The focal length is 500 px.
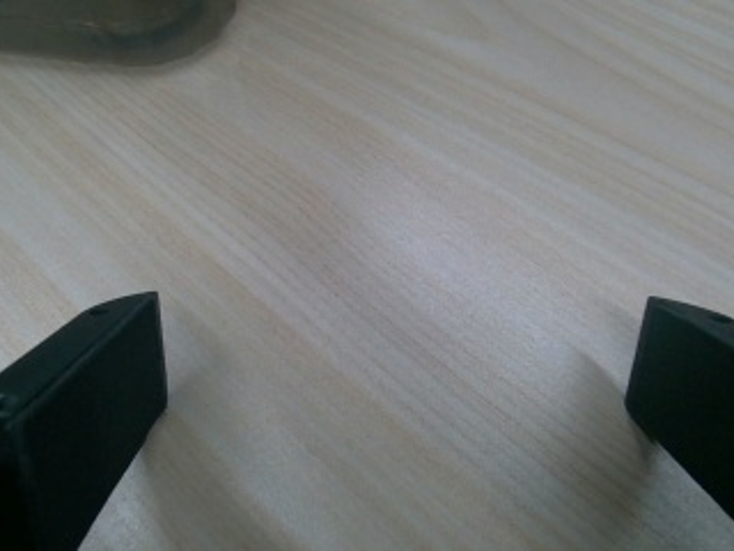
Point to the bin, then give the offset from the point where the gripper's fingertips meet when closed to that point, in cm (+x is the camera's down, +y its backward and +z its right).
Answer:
(42,28), offset (-8.3, -3.1, -10.1)

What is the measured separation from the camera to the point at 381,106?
0.441 ft

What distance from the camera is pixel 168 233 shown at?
11.4 centimetres

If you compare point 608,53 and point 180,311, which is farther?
point 608,53

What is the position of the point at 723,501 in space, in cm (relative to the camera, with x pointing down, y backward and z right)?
(3.2, -7.1, 5.0)

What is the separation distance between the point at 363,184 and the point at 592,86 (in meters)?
0.073

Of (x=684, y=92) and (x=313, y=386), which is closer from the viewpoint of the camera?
(x=313, y=386)

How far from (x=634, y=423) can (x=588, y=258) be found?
0.037 m

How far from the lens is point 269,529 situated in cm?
8.7

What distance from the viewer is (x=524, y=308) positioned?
0.109m

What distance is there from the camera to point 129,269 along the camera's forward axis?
0.109 m

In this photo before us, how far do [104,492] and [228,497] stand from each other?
2.6cm

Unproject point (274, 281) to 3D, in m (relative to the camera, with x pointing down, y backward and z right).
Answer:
(0.001, -0.109, -0.021)

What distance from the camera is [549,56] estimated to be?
0.146 meters

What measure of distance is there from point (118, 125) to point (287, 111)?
1.77 inches

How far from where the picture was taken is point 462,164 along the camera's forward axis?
0.415 feet

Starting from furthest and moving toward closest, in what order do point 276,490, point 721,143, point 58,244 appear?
point 721,143
point 58,244
point 276,490

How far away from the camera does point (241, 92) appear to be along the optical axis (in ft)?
0.443
